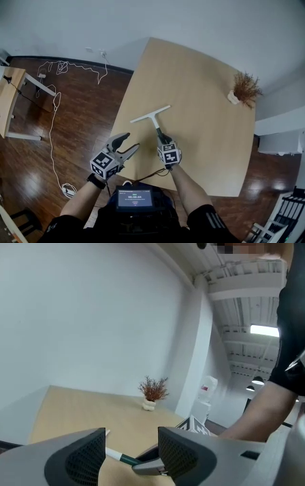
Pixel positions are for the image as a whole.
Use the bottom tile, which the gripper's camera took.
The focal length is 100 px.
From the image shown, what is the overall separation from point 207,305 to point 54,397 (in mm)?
2136

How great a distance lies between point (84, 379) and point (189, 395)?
4.151 feet

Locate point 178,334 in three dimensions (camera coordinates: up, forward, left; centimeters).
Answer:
(41.0, 139.3, -35.6)

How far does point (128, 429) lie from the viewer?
409 millimetres

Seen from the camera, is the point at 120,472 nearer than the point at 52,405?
Yes

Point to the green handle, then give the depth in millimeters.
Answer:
[126,459], 185 millimeters

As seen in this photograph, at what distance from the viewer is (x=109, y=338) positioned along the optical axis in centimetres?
78.6

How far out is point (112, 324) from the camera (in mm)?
791

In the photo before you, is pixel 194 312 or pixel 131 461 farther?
pixel 194 312

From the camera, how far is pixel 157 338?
1.139 metres

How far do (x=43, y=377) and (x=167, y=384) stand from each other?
130.4cm

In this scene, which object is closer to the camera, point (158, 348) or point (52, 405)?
point (52, 405)

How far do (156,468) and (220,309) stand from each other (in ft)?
9.911

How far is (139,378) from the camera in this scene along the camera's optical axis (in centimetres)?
103.2

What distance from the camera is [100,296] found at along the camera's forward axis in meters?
0.690

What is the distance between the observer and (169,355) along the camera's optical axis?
4.284 feet

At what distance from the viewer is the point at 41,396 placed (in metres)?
0.435

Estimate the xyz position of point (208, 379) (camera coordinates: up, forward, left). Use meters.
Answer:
(-0.222, 1.633, -0.934)
